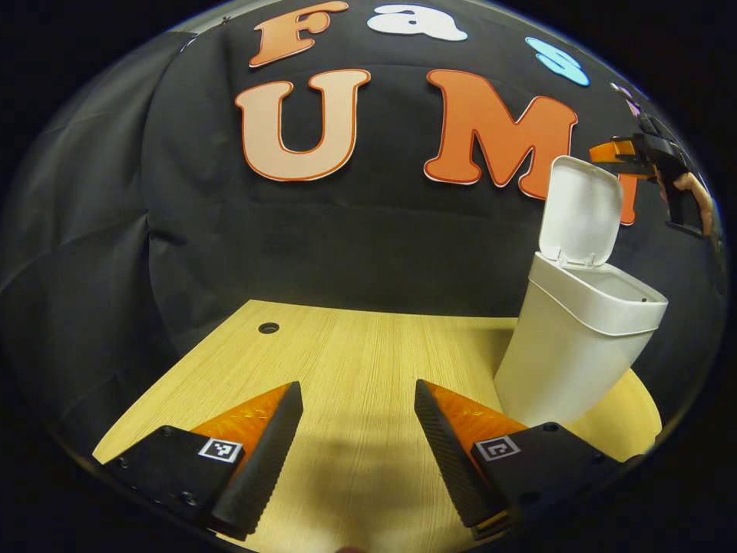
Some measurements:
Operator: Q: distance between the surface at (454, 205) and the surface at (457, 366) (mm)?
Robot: 378mm.
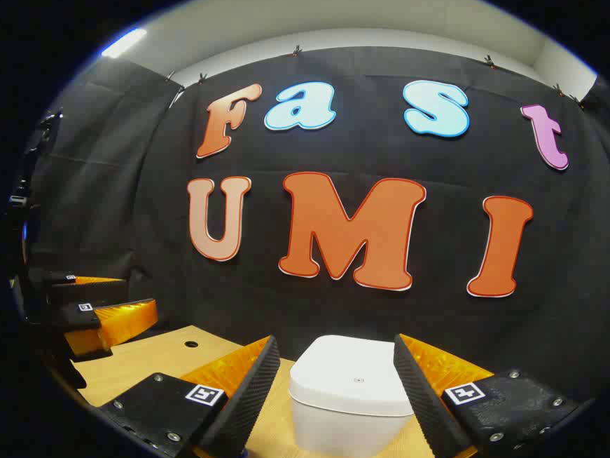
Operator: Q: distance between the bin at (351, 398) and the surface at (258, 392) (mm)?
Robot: 182mm.
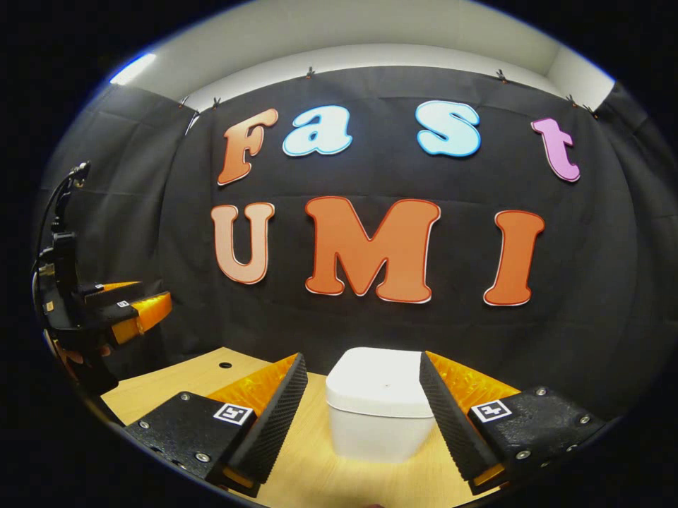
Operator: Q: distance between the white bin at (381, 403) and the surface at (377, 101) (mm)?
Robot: 818mm.
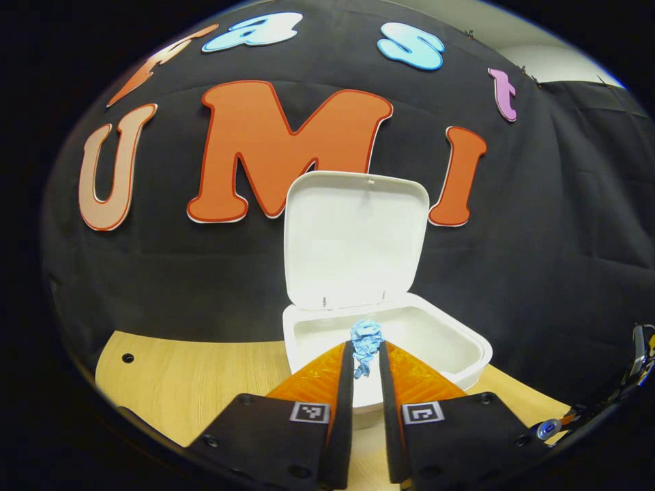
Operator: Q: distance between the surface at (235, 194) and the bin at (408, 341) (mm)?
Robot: 396mm.
